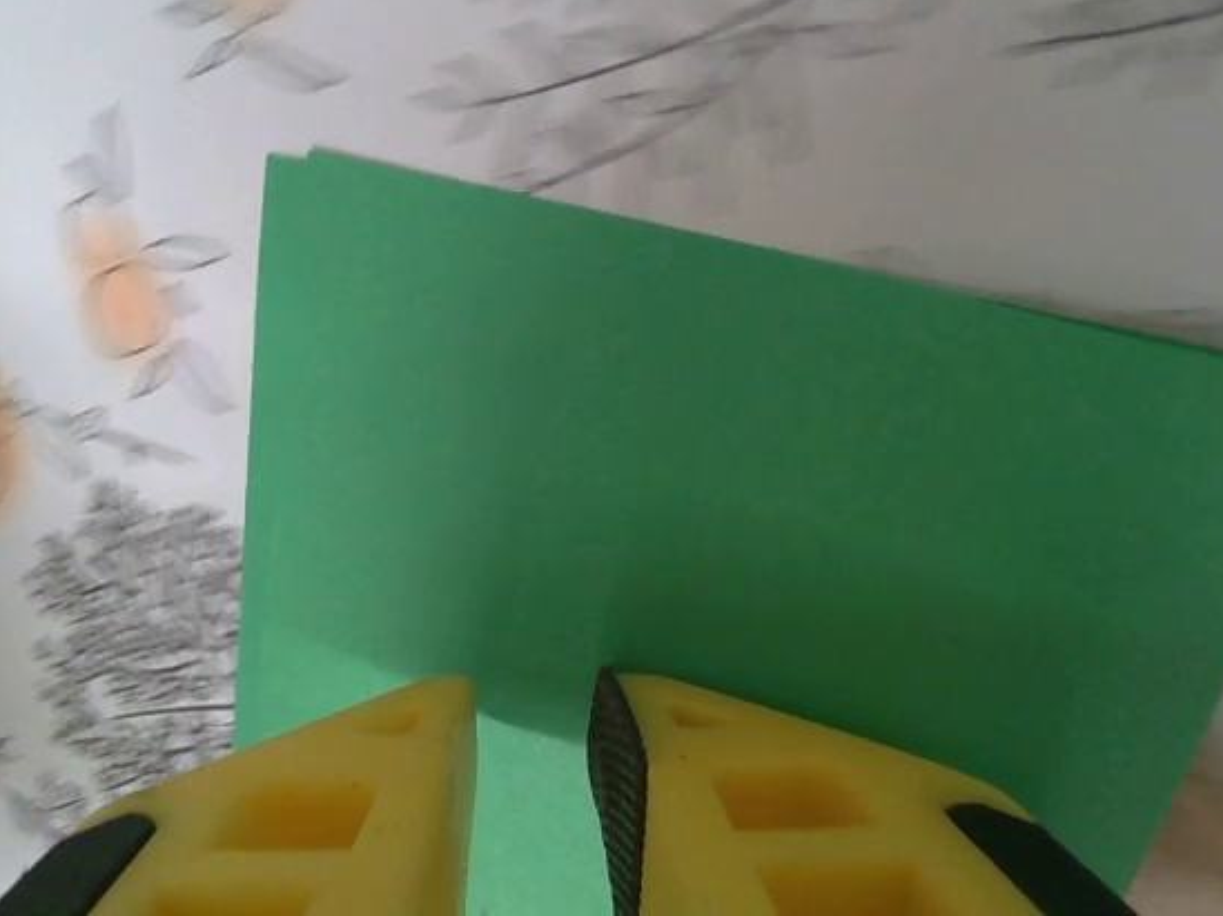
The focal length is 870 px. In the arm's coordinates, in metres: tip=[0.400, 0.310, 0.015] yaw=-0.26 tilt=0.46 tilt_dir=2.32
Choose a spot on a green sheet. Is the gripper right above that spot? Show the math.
Green sheet: pixel (566, 442)
Where the gripper would land: (552, 705)
Gap right in the picture ≈ 0.002 m
Gap up in the picture ≈ 0.030 m
Picture right, in the arm's axes = (cos(yaw), sin(yaw)) = (cos(-0.26), sin(-0.26)) = (0.966, -0.257)
Picture up, in the arm's axes = (-sin(yaw), cos(yaw)) = (0.257, 0.966)
Move = gap right × picture right + gap up × picture up = 0.002 × (0.966, -0.257) + 0.030 × (0.257, 0.966) = (0.010, 0.028) m
Goal = tip + move = (0.400, 0.310) + (0.010, 0.028) = (0.410, 0.338) m
Distance to move = √(0.010² + 0.028²) = 0.030 m
Lined up (within 0.02 m)? 0.030 ≥ 0.02, so no
